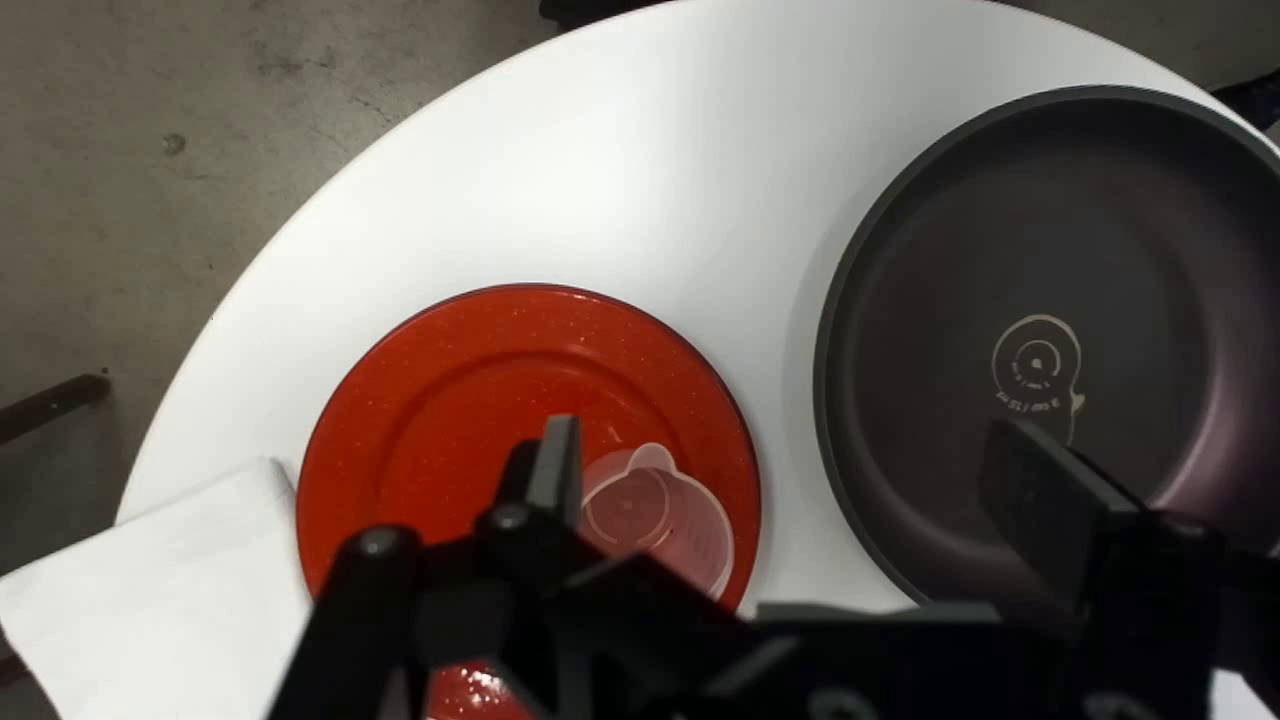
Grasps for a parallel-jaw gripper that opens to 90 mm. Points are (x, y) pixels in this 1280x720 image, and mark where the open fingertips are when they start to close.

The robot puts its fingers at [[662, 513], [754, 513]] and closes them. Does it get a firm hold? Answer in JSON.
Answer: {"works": true}

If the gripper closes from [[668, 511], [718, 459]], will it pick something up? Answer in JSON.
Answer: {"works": true}

